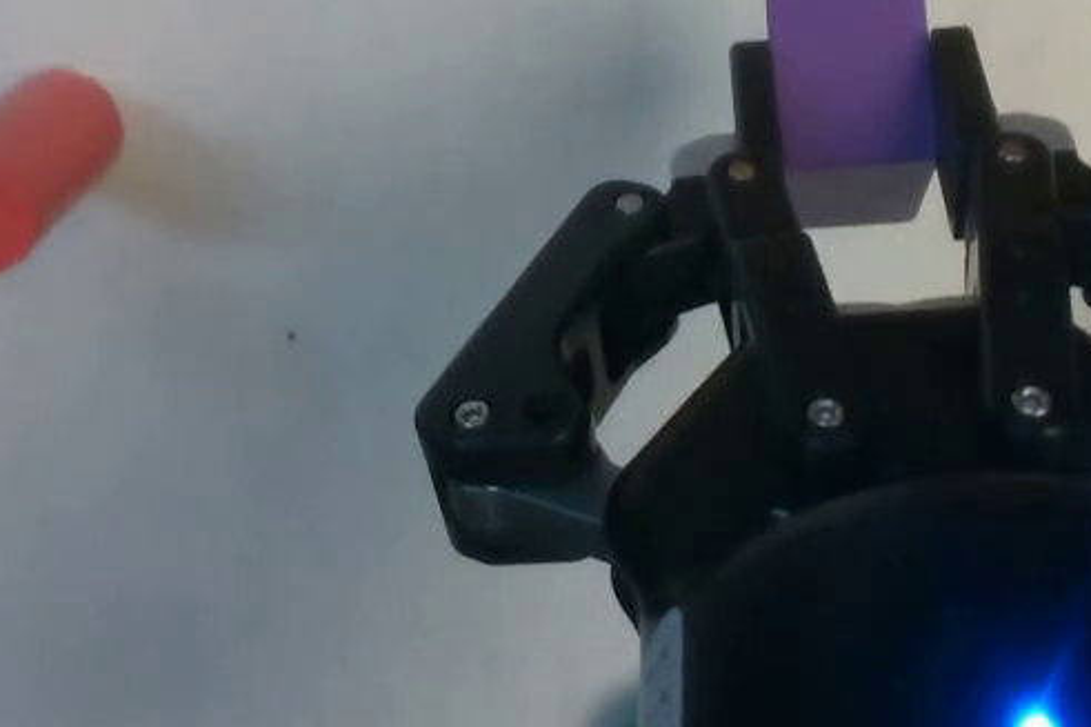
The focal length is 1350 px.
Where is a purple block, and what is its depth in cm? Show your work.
Location: (847, 25)
Edges: (774, 67), (925, 53)
Size in pixels = √((925 − 774)² + (67 − 53)²) = 152 px
Actual size ≈ 2.3 cm
Depth = focal length × actual size ÷ size in pixels = 1350 × 2.3 ÷ 152 = 20.4 cm
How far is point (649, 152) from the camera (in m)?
0.35
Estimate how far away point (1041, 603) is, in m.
0.11
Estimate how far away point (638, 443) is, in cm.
39.3
